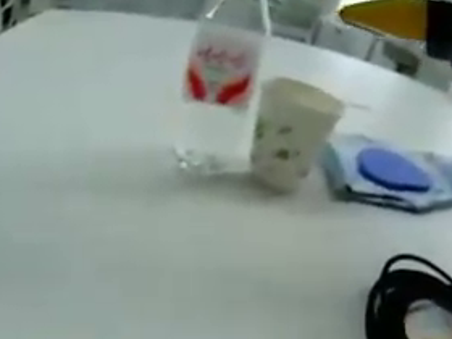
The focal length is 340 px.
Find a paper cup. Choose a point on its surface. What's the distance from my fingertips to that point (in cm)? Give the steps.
Where the fingertips would meet: pixel (252, 336), depth ≈ 12.4 cm
Paper cup: pixel (297, 113), depth ≈ 24.3 cm
Ahead = object depth − fingertip depth = 24.3 − 12.4 = 11.9 cm
Right of the fingertips ≈ 3.1 cm
Down from the fingertips ≈ -11.7 cm
Straight-line distance = √(ahead² + right² + down²) = √(11.9² + 3.1² + (-11.7)²) = 17.0 cm
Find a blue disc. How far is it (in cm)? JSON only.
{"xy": [391, 170], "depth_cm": 36.8}
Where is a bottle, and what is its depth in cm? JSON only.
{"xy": [218, 87], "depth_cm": 23.2}
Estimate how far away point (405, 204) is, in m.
0.327
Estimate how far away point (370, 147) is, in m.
0.402
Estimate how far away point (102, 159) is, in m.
0.261
